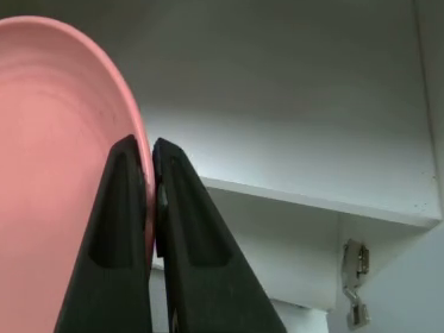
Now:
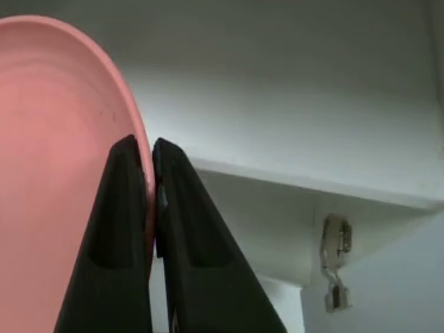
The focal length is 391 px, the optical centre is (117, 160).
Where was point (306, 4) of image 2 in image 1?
[318, 59]
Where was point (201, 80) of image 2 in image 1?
[231, 120]
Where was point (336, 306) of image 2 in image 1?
[356, 323]
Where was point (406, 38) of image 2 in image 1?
[403, 87]
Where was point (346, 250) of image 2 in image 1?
[365, 272]
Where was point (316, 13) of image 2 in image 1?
[326, 67]
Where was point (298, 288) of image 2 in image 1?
[324, 312]
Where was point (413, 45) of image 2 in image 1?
[409, 93]
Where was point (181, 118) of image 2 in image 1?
[215, 150]
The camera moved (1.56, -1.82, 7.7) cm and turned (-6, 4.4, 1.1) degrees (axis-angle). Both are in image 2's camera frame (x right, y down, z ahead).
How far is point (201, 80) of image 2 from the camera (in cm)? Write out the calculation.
Same point in image 1: (231, 120)
Lens distortion: small
With the camera's turn undone = (231, 120) rotated by (6, -4.4, -1.1) degrees = (199, 77)
Parallax in y = 77 - 80 = -3 px, too small to triangulate
Depth ≈ 31.7 cm
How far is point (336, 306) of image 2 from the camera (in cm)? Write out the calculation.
Same point in image 1: (356, 323)
Lens distortion: small
With the camera's turn undone = (356, 323) rotated by (6, -4.4, -1.1) degrees = (312, 267)
Parallax in y = 267 - 306 = -39 px
Pixels from centre = 267 - 160 = 107 px
Depth = (focal length × move down - pixels from centre × move ahead) / parallax = (391 × (-1.82) - 107 × 7.7) / (-39) = (-711.62 - 823.9) / (-39) = -1535.52 / (-39) = 39.4 cm
